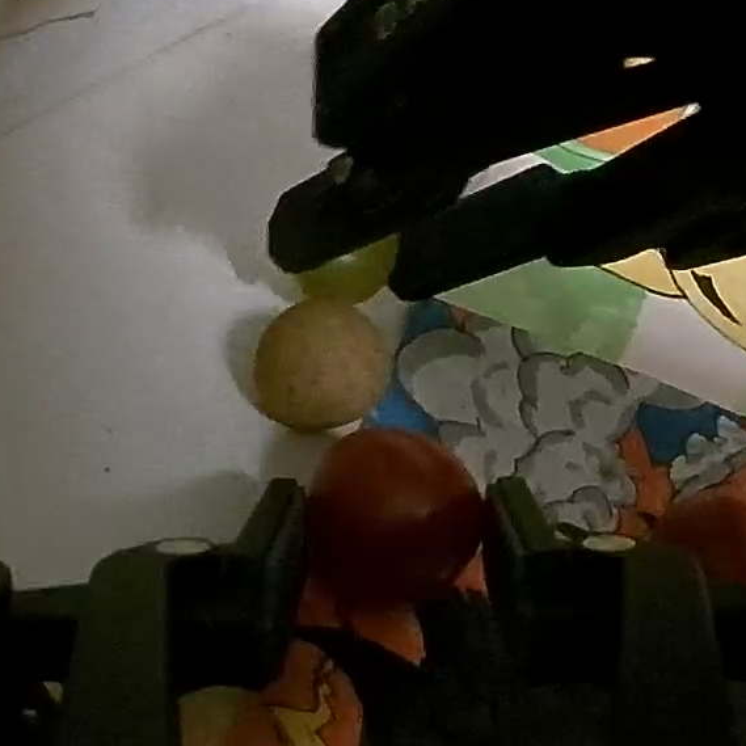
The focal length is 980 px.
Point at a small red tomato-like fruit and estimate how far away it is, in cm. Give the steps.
Location: (395, 511)
Opposite edges: (394, 429), (394, 603)
Span in pixels = 603 - 429 = 174 px
Physical span ≈ 2.9 cm
Depth = focal length × physical span / span in pixels = 980 × 2.9 / 174 = 16.3 cm
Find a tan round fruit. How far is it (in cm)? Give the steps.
Location: (321, 365)
Opposite edges: (255, 365), (388, 365)
Span in pixels = 388 - 255 = 133 px
Physical span ≈ 2.6 cm
Depth = focal length × physical span / span in pixels = 980 × 2.6 / 133 = 19.2 cm
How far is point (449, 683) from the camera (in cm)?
15.6
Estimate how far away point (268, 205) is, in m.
0.255
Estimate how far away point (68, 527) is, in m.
0.154
